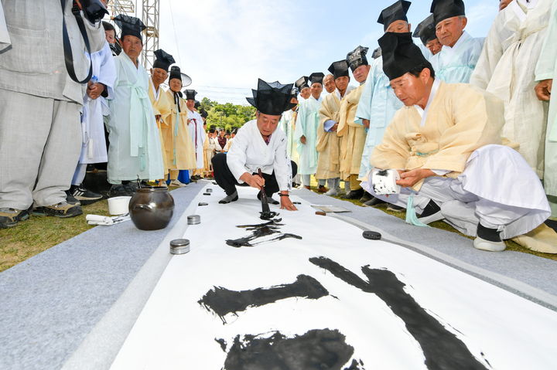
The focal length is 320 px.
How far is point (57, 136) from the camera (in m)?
2.219
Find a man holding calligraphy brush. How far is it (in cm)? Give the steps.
Pixel: (260, 150)
Endpoints: (235, 201), (275, 82)
Apparent size = √((275 − 235)² + (201 − 82)²) = 126 px
Actual size ≈ 111.2 cm
Distance = focal length × actual size ÷ apparent size = 320 × 111.2 ÷ 126 = 282.4 cm
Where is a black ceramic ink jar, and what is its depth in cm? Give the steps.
Pixel: (152, 208)
Endpoints: (135, 226), (168, 191)
Apparent size = √((168 − 135)² + (226 − 191)²) = 48 px
Actual size ≈ 28.1 cm
Distance = focal length × actual size ÷ apparent size = 320 × 28.1 ÷ 48 = 187.3 cm
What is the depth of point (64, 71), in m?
2.164
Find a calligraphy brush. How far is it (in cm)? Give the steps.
Pixel: (264, 200)
Endpoints: (259, 168), (267, 218)
Apparent size = √((267 − 259)² + (218 − 168)²) = 51 px
Actual size ≈ 36.8 cm
Distance = focal length × actual size ÷ apparent size = 320 × 36.8 ÷ 51 = 230.9 cm
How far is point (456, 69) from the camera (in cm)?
273.0
